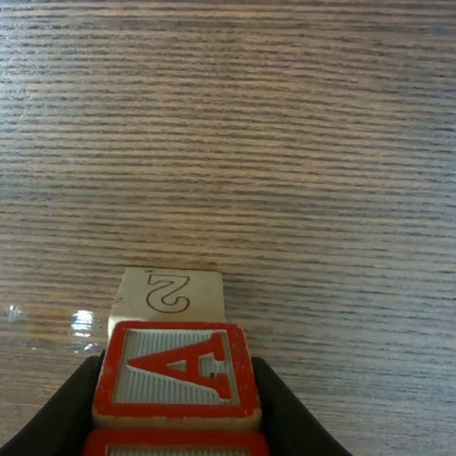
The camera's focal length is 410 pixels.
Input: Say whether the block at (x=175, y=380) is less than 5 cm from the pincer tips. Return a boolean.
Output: True
